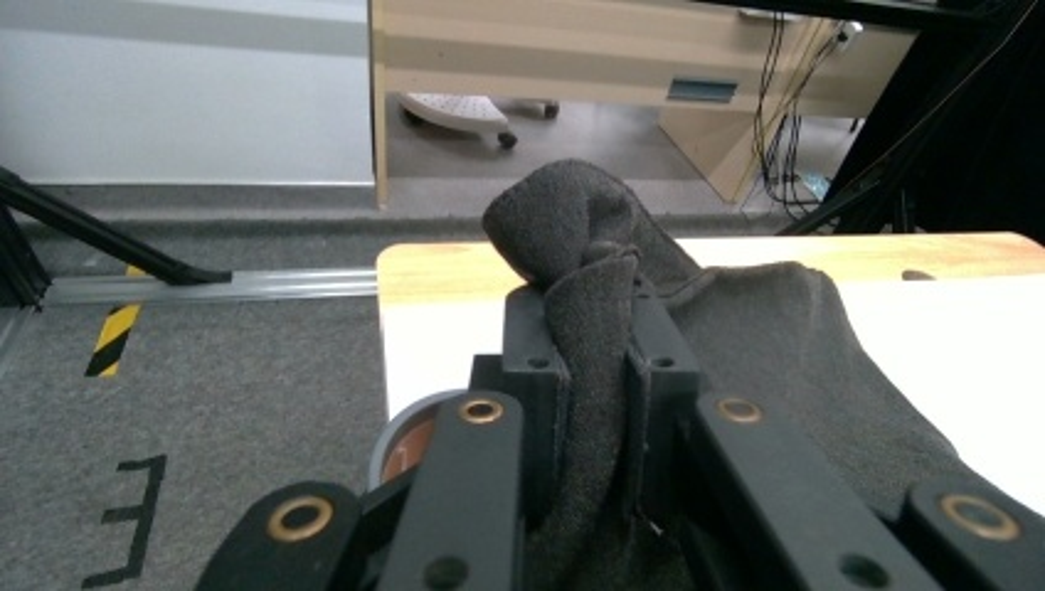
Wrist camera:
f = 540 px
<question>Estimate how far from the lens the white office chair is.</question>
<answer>About 176.9 centimetres.</answer>
